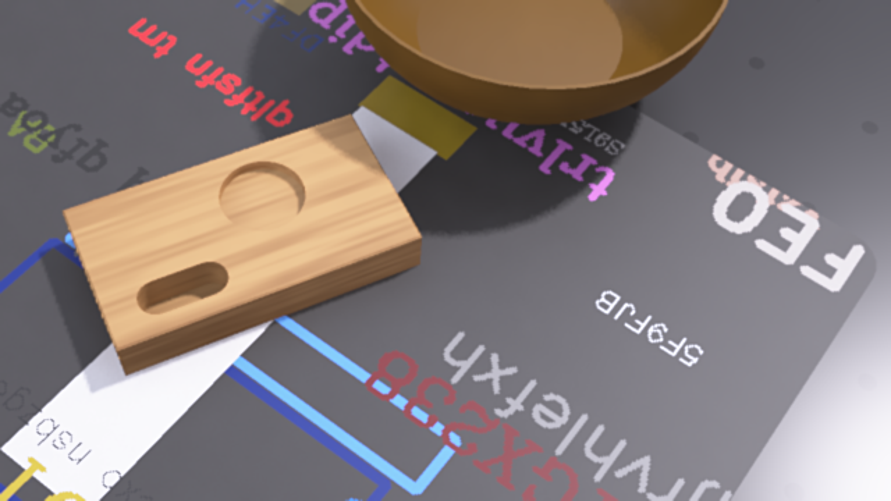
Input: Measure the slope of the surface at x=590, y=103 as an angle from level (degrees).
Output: 78 degrees
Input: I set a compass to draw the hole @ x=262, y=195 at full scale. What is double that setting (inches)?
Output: 0.9 in
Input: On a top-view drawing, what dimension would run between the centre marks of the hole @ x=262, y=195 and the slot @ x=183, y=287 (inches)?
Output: 1.3 in
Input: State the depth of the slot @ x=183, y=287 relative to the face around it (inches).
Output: 0.4 in
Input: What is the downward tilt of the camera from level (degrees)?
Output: 56 degrees
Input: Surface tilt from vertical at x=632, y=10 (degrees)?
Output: 52 degrees
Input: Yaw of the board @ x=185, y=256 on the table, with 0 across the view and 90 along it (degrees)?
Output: 26 degrees
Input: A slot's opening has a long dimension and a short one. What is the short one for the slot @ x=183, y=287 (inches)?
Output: 0.4 in
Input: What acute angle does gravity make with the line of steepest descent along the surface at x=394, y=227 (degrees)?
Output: 90 degrees
